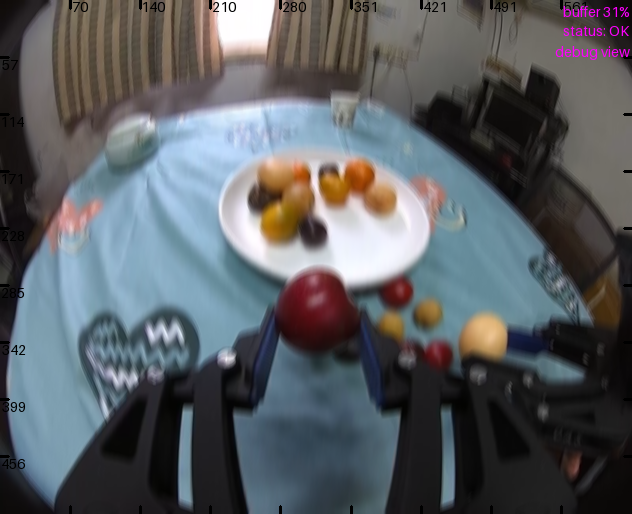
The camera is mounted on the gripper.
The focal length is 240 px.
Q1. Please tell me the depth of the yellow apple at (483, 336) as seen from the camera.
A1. 4.8 inches

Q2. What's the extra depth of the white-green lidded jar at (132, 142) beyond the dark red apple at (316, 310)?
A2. 9.7 inches

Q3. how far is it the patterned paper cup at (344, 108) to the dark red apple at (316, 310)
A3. 21.8 inches

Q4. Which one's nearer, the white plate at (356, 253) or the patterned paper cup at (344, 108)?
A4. The white plate

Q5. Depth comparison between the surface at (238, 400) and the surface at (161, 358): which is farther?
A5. The surface at (161, 358)

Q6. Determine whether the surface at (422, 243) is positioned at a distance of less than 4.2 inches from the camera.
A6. No

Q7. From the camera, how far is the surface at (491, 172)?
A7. 33.5 inches

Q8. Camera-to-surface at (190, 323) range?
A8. 7.7 inches

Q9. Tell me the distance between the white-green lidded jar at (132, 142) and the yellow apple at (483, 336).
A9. 23.2 inches

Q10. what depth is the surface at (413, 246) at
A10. 10.1 inches

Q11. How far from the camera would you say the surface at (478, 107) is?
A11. 43.7 inches

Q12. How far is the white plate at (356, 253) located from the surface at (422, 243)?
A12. 3.0 inches

